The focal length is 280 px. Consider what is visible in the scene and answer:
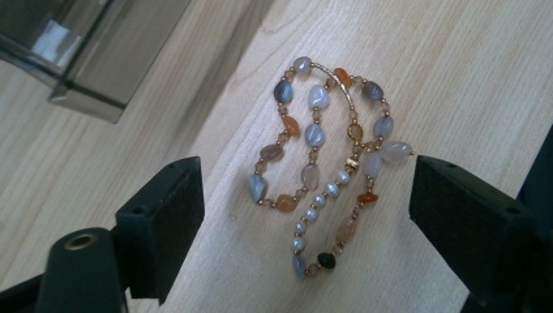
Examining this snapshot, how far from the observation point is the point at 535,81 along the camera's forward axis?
118 millimetres

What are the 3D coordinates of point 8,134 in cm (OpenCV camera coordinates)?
(-13.5, -1.1, 14.1)

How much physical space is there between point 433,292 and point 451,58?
0.099 m

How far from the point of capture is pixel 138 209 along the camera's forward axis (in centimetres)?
6.5

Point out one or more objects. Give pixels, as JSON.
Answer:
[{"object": "beaded bracelet", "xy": [311, 176]}]

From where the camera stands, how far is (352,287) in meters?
0.117

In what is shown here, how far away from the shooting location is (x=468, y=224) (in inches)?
2.73

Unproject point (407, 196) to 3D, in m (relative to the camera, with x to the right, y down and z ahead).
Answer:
(0.055, 0.017, 0.119)

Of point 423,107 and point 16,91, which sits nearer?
point 423,107

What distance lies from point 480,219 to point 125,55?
0.109 m

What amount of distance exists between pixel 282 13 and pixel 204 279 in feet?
0.416

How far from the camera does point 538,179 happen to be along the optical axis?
0.114 metres

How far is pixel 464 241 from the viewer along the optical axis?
7.1cm

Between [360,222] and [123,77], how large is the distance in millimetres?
105

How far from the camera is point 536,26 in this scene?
0.121 metres

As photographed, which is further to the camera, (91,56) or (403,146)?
(403,146)

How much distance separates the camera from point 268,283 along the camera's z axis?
0.121 m

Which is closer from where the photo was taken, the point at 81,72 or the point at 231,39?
the point at 81,72
